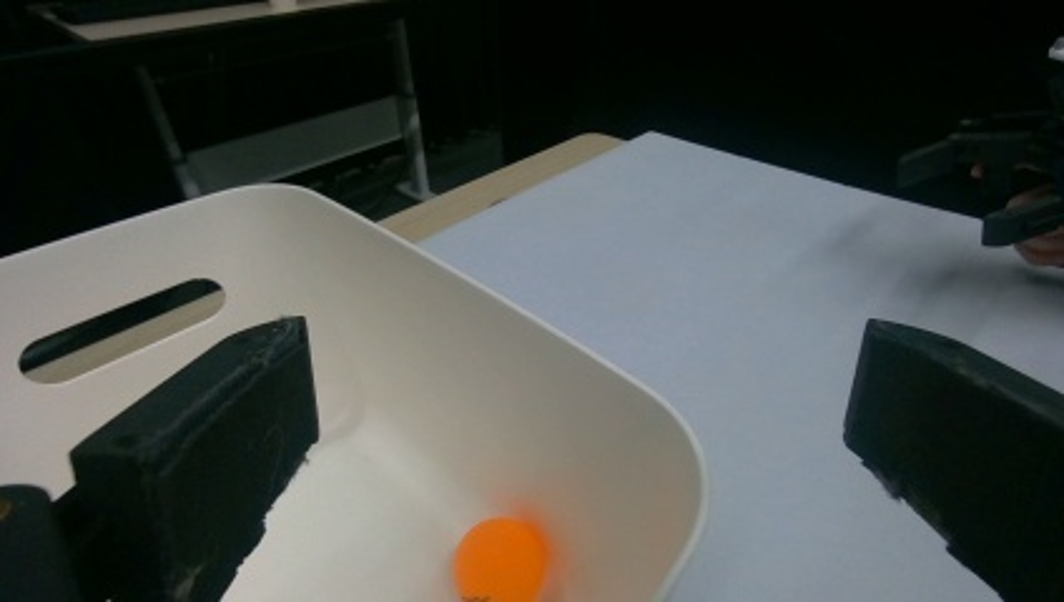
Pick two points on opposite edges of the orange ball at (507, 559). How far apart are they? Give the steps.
Actual size: about 4.0 cm
Opposite edges: (455, 559), (545, 559)
Size in pixels = 545 - 455 = 90 px
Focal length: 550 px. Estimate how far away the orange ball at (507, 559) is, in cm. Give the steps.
Distance from the camera = focal length * actual size / size in pixels = 550 * 4.0 / 90 = 24.4 cm
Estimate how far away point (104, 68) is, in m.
0.947
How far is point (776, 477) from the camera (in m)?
0.307
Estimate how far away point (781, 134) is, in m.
0.864
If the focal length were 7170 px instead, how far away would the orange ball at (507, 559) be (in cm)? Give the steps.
Distance from the camera = focal length * actual size / size in pixels = 7170 * 4.0 / 90 = 318.7 cm
